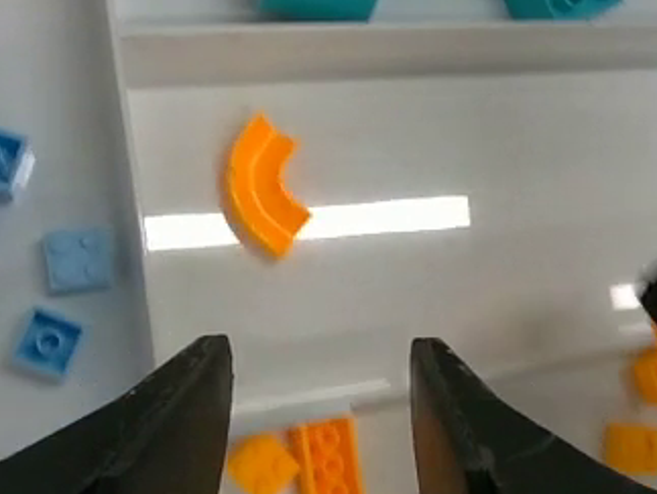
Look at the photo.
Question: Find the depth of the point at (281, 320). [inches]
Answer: ~9.3 in

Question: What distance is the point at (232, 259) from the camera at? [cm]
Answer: ~23.5 cm

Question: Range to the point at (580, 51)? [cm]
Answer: ~26.9 cm

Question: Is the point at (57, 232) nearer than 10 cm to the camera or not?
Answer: no

